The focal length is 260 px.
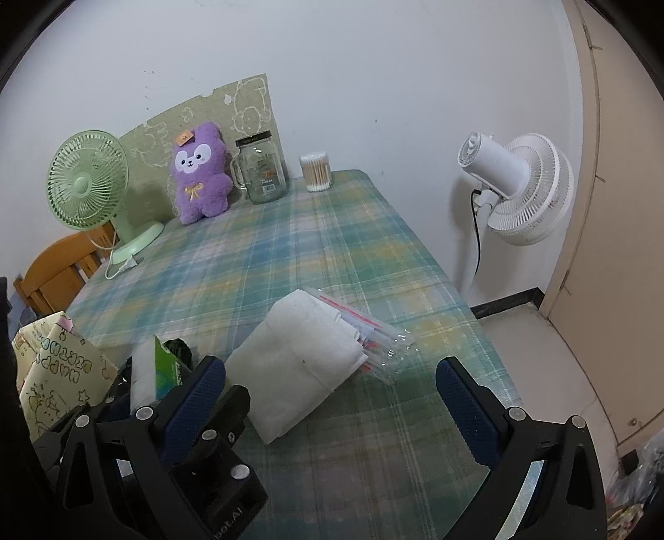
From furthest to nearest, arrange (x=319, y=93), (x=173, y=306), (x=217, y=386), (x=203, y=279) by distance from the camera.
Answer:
(x=319, y=93)
(x=203, y=279)
(x=173, y=306)
(x=217, y=386)

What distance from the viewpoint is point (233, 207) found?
0.512 meters

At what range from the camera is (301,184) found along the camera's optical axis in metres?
0.535

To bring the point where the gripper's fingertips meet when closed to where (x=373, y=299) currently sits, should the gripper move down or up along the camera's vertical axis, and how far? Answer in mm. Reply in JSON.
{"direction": "up", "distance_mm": 25}

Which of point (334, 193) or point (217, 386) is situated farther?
point (334, 193)

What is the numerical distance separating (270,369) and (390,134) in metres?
0.582

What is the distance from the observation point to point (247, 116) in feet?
1.508

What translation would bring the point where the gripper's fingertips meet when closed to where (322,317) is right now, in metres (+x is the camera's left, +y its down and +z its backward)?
(0.006, -0.016, -0.035)

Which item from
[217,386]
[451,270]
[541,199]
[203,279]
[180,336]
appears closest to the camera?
[217,386]

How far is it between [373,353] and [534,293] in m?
1.280

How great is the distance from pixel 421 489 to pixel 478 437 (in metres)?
0.072

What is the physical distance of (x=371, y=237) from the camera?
30.7cm

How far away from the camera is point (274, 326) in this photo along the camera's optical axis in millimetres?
166

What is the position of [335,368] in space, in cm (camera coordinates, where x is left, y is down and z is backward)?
(-0.3, 4.8, -14.5)

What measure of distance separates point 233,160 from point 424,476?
630 mm

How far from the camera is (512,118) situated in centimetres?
47.2

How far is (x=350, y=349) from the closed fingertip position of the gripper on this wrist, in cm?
2.2

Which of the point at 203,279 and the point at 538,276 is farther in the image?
the point at 538,276

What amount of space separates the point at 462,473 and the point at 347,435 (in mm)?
76

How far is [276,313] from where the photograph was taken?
0.172 meters

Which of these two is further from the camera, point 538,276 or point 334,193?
point 538,276

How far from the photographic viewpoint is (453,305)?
20.1 cm

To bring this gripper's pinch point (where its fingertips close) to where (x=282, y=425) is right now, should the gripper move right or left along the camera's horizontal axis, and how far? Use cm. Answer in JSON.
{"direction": "left", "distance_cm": 2.9}

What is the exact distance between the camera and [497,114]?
470mm

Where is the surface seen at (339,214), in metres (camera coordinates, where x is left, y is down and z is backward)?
(-0.014, -0.105, -0.370)

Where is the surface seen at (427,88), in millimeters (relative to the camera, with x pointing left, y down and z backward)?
(-232, -472, -442)
